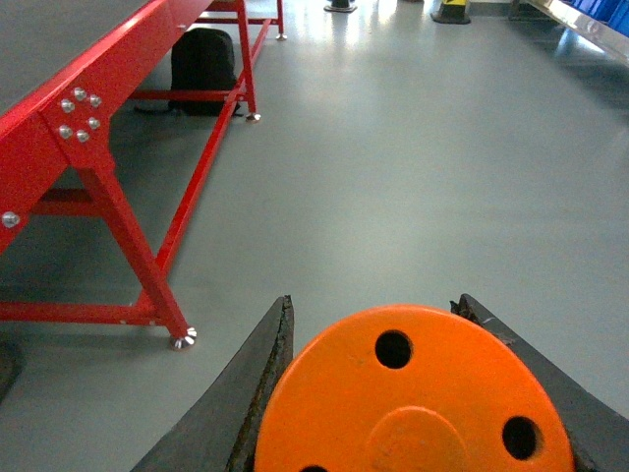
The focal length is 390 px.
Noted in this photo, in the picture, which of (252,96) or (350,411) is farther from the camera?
(252,96)

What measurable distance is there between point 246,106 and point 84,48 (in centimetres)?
166.9

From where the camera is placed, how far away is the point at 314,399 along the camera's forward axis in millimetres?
61

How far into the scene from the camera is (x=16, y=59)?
62.6 cm

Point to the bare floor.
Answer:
(393, 176)

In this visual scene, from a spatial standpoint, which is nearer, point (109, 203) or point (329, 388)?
point (329, 388)

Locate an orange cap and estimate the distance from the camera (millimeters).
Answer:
(413,392), 62 millimeters

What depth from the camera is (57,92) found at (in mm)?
562

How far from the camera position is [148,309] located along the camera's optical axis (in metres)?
1.074

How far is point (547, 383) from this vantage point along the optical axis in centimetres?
6.9

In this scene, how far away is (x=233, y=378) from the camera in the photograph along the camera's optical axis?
73mm

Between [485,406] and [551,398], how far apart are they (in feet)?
0.047

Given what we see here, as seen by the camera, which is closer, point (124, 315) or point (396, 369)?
point (396, 369)

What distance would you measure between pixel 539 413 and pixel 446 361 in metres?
0.016

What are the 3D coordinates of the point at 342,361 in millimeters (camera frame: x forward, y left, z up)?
(63, -4, -19)

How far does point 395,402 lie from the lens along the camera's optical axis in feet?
0.200

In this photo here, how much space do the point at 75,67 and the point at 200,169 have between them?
93.5cm

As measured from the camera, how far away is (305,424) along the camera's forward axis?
0.061 m

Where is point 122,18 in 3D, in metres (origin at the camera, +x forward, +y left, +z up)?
(0.809, 0.410, 0.471)
